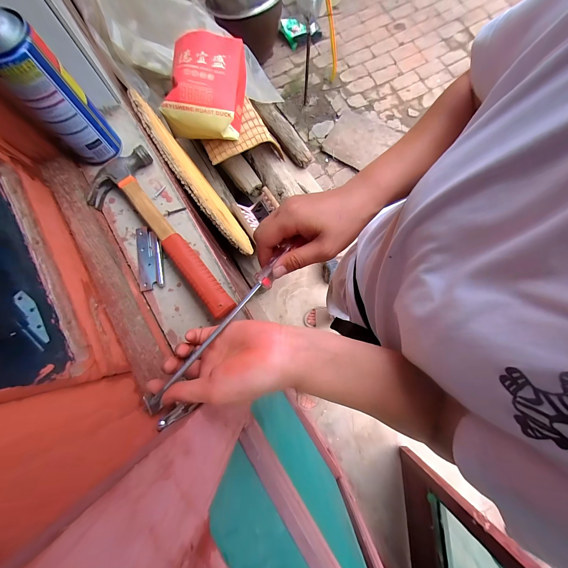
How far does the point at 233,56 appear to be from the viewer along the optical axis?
0.972 meters

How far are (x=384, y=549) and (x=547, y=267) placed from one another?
1.716 metres

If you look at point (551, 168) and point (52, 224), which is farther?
point (52, 224)

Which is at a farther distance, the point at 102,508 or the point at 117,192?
the point at 117,192

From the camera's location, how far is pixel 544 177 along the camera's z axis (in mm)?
146

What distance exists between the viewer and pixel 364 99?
7.282ft

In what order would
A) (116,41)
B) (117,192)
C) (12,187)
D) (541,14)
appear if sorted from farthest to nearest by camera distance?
(116,41)
(117,192)
(12,187)
(541,14)

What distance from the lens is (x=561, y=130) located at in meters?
0.137

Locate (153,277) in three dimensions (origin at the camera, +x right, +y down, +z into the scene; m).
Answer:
(-0.185, -0.009, 0.358)

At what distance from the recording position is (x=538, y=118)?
0.151 meters

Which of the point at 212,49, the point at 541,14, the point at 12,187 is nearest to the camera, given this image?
the point at 541,14

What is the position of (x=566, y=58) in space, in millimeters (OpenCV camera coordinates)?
(164, -131, 147)

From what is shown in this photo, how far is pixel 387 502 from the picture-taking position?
4.455 ft

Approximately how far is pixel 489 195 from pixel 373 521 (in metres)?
1.700

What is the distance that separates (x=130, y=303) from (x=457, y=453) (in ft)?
1.269

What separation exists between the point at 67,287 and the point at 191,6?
5.390 feet

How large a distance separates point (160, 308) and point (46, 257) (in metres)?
0.132

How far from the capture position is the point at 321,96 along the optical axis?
2243 mm

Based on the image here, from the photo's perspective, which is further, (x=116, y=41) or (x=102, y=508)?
(x=116, y=41)

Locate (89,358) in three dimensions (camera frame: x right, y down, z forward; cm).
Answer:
(-19.6, 7.5, 25.5)

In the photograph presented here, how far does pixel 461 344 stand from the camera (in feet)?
0.577

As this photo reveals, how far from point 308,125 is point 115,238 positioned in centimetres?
216.8

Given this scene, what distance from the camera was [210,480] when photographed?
178 mm
